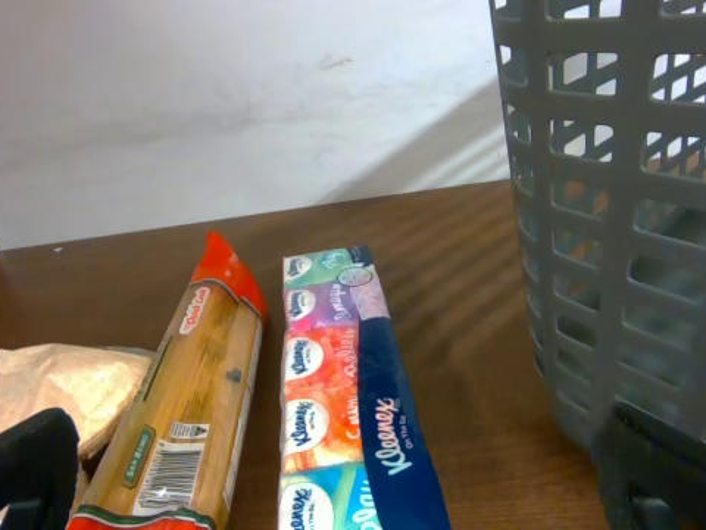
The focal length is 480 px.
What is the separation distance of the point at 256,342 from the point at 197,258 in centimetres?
22.7

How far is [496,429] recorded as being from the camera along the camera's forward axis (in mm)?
293

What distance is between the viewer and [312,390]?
27.0 cm

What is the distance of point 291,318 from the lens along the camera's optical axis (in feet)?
1.087

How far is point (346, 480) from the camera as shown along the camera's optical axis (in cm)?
21.7

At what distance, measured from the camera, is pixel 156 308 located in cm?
47.8

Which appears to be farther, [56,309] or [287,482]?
[56,309]

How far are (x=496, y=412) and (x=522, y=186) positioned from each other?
0.163m

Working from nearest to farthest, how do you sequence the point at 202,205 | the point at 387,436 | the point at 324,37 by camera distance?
the point at 387,436 < the point at 324,37 < the point at 202,205

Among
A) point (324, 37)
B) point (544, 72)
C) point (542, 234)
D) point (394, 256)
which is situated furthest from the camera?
point (324, 37)

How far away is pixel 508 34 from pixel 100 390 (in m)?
0.320

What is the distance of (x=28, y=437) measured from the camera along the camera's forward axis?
8.2 cm

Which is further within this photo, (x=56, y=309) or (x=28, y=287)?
(x=28, y=287)

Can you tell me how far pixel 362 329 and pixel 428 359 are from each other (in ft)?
0.241

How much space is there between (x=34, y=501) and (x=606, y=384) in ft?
0.736

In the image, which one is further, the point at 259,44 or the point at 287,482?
the point at 259,44

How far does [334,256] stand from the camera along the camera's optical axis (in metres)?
0.393

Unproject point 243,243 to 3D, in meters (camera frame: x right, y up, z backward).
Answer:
(-0.130, 0.025, -0.568)

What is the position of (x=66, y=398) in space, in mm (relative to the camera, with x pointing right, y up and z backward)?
(-189, -88, -316)

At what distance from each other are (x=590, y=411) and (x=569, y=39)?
184 mm

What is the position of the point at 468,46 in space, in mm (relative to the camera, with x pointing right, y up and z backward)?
(129, 244, -530)

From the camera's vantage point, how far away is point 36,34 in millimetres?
534

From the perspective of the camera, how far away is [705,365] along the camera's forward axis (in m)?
0.175
